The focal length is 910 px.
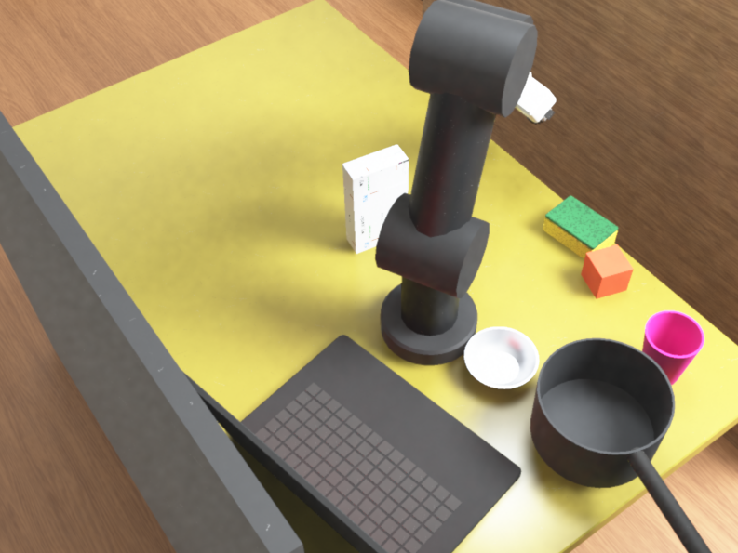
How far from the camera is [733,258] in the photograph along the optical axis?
1.609 m

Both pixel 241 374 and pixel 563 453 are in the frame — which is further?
pixel 241 374

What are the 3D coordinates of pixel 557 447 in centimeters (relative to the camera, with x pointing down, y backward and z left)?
(21.3, -112.6, -23.5)

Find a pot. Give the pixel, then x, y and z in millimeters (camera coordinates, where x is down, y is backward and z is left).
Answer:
(608,416), at (188, -1216, -321)

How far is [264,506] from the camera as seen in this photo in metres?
0.594

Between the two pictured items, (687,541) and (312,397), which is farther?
(312,397)

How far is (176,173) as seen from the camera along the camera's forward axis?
1.531 meters

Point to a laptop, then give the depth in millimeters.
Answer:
(372, 454), 1177 millimeters

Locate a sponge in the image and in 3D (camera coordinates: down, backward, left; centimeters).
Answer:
[579,227], at (-7.6, -138.8, -32.2)

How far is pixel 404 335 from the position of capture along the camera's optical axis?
1269mm

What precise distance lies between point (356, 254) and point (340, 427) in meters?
0.313

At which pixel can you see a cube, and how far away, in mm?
(607,271), 1314 mm

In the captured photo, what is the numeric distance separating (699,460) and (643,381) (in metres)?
0.757

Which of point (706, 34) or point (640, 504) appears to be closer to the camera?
point (706, 34)

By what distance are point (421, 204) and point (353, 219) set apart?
0.257 m

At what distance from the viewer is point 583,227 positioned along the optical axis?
1.388 meters

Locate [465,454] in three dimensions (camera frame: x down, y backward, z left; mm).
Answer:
(232, -1175, -125)

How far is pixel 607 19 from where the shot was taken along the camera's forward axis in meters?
1.590

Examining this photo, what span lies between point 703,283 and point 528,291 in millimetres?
524

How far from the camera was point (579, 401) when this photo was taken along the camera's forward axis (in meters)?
1.232

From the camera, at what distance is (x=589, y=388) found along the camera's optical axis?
124.4cm
